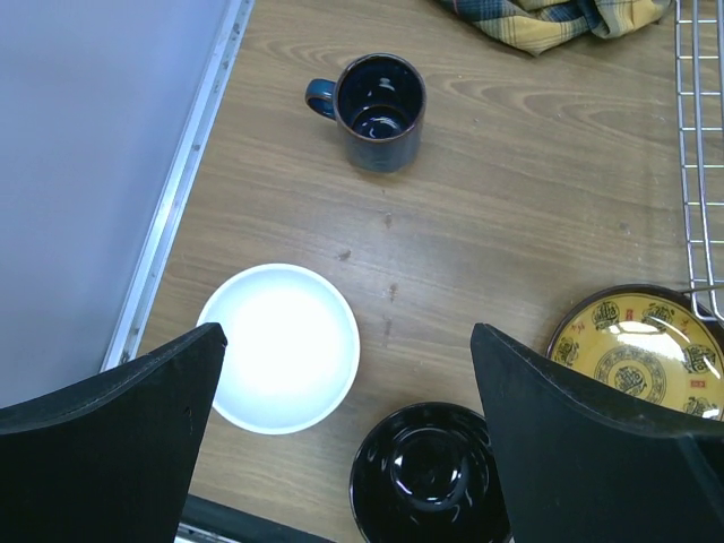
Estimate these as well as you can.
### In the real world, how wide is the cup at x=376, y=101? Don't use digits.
Three inches.

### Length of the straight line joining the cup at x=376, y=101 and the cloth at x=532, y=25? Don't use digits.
Six inches.

